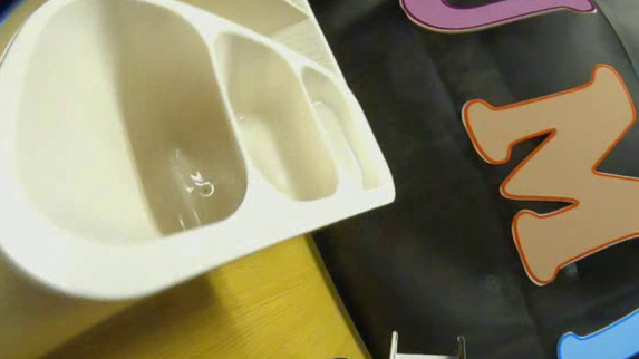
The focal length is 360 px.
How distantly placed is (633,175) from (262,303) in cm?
60.4

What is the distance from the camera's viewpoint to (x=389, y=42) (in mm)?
577

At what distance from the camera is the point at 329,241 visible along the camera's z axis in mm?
625

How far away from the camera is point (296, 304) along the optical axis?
0.481 m

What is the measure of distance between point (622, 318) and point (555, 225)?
0.828 ft

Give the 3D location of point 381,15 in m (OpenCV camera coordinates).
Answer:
(0.082, -0.349, 0.590)

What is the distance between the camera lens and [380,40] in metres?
0.586

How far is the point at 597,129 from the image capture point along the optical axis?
0.432 m

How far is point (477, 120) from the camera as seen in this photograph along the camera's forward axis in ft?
1.659

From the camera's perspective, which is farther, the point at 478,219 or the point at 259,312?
the point at 478,219

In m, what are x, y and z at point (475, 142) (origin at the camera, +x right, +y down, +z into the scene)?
(0.230, -0.073, 0.509)

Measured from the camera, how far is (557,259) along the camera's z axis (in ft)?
1.533

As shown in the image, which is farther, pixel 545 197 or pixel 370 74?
pixel 370 74

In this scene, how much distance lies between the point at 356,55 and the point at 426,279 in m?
0.463

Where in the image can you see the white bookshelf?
(87, 153)

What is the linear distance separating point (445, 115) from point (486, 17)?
0.685ft

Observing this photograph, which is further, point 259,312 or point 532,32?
point 532,32

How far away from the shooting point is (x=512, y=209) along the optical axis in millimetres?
493
